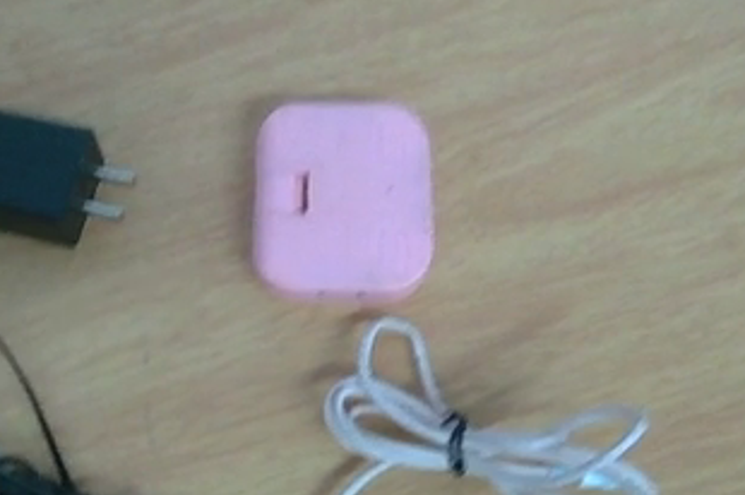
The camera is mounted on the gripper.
<question>If the arm reached for the image centre instead of the black charger, which way would it be off from the black charger, left or right?
(A) left
(B) right</question>
<answer>B</answer>
<question>Scanning the photo from its left edge to its right, does the centre come after or before the black charger?
(A) after
(B) before</question>
<answer>A</answer>
